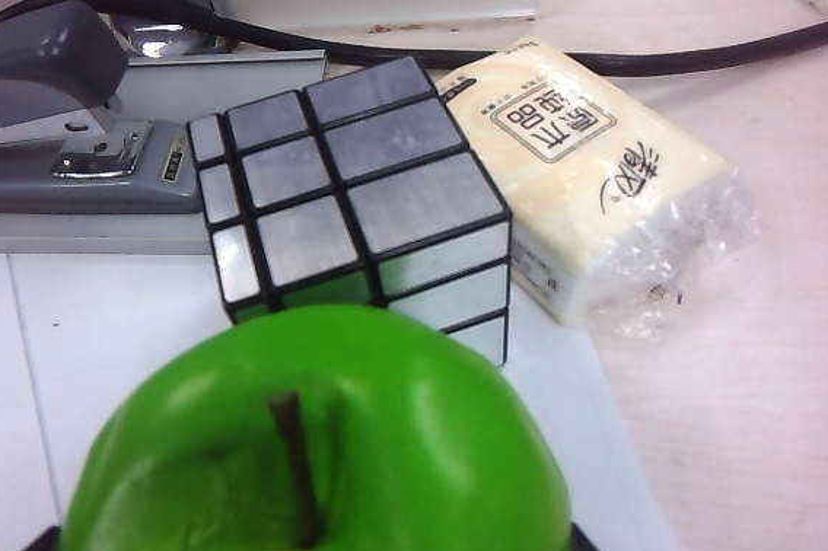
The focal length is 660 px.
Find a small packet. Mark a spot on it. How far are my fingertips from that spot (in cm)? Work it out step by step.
Where the fingertips would meet: at (312, 536), depth ~ 9.6 cm
Small packet: at (617, 196), depth ~ 15.9 cm
Forward = object depth - fingertip depth = 15.9 - 9.6 = 6.3 cm
Right of the fingertips ~ 6.7 cm
Down from the fingertips ~ -5.7 cm
Straight-line distance = sqrt(forward**2 + right**2 + down**2) = sqrt(6.3**2 + 6.7**2 + (-5.7)**2) = 10.8 cm
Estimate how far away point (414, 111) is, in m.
0.145
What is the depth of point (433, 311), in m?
0.140
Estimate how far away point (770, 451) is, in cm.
15.0
